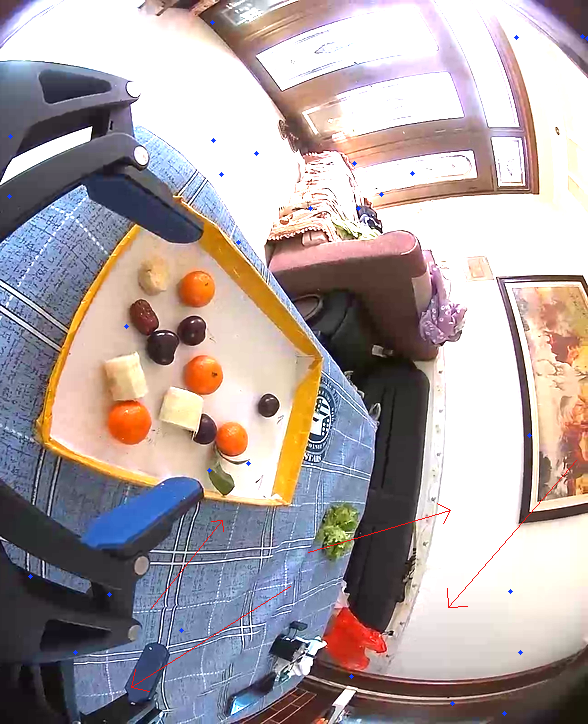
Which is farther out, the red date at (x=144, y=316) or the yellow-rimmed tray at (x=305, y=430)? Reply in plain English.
I'd go with the yellow-rimmed tray.

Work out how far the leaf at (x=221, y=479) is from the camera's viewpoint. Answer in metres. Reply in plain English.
Maybe 0.254 metres.

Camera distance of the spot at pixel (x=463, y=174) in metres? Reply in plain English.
2.062 metres from the camera.

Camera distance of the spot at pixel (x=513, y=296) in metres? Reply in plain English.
Roughly 1.656 metres from the viewpoint.

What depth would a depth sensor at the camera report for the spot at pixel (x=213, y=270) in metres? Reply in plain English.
Maybe 0.289 metres.

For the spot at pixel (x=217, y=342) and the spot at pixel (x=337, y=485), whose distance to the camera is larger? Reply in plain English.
My answer is the spot at pixel (x=337, y=485).

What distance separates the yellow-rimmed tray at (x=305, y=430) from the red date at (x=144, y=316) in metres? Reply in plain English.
Close to 0.268 metres.

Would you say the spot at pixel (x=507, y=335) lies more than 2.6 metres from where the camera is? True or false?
false

